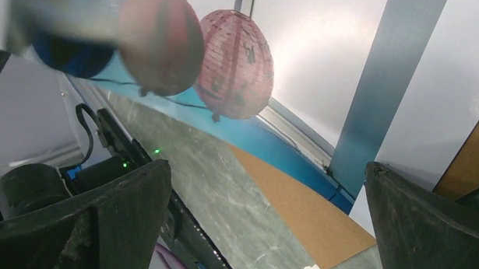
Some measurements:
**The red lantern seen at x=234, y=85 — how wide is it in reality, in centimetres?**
3.8

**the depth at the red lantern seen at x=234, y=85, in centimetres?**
18.0

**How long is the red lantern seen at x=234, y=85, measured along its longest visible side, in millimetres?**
56

